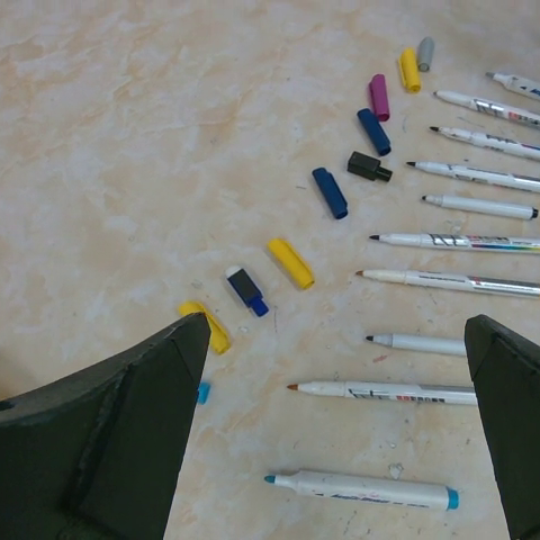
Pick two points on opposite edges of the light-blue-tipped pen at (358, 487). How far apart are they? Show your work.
Actual size ≈ 11.2 cm
Edges: (264, 477), (459, 498)
Size in the image = √((459 - 264)² + (498 - 477)²) = 196 px
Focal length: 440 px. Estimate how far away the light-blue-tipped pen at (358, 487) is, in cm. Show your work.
Depth = focal length × actual size / size in the image = 440 × 11.2 / 196 = 25.1 cm
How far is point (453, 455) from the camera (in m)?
0.266
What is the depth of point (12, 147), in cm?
34.6
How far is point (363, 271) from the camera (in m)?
0.305
